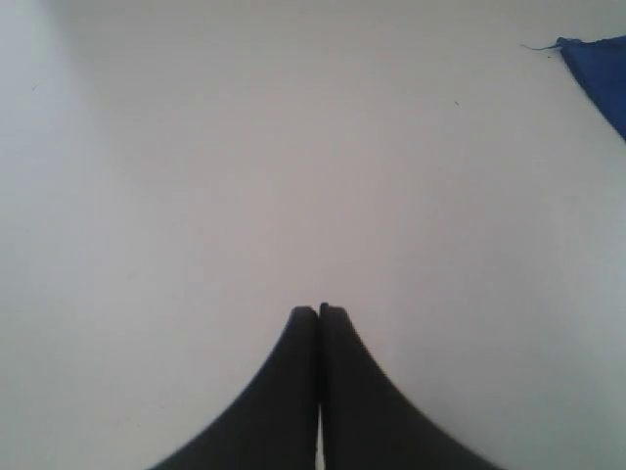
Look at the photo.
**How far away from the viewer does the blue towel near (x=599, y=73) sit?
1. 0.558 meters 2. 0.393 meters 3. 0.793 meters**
2

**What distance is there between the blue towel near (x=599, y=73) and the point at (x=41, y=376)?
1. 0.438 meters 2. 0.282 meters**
1

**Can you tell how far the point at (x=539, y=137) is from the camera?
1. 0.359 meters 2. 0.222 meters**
1

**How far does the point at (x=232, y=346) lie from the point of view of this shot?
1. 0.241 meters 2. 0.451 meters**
1

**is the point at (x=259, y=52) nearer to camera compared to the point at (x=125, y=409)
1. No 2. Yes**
1

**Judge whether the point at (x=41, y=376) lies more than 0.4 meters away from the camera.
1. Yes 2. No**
2

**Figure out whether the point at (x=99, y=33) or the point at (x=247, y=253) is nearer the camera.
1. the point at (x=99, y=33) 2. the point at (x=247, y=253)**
2

